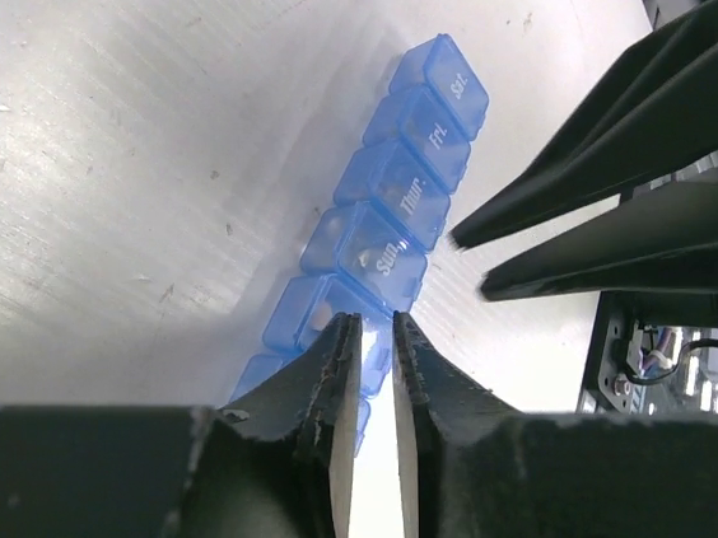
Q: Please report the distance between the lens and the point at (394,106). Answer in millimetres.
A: Estimated at 189 millimetres.
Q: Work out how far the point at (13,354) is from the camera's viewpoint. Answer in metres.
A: Somewhere near 0.116 metres.
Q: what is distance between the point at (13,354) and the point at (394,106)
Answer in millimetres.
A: Just about 143 millimetres.
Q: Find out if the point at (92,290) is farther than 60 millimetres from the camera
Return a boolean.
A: True
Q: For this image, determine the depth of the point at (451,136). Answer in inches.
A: 7.7 inches from the camera.
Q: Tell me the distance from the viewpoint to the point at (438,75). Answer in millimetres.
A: Somewhere near 192 millimetres.
